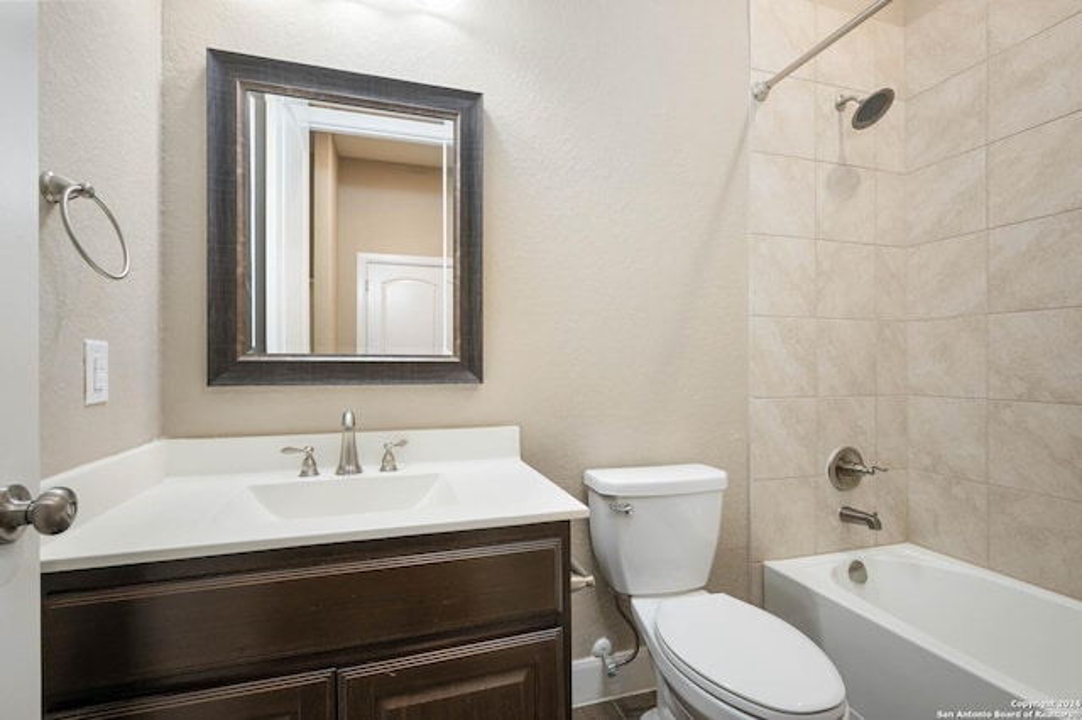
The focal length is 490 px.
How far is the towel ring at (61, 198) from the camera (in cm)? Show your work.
Endpoints: (51, 170), (119, 281)
Actual size: about 21.6 cm
Apparent size = sqrt((119 - 51)^2 + (281 - 170)^2) = 130 px
Depth = focal length * actual size / apparent size = 490 * 21.6 / 130 = 81.4 cm
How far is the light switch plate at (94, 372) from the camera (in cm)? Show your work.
Endpoints: (95, 339), (97, 404)
Actual size: about 12.7 cm
Apparent size = sqrt((97 - 95)^2 + (404 - 339)^2) = 65 px
Depth = focal length * actual size / apparent size = 490 * 12.7 / 65 = 95.7 cm
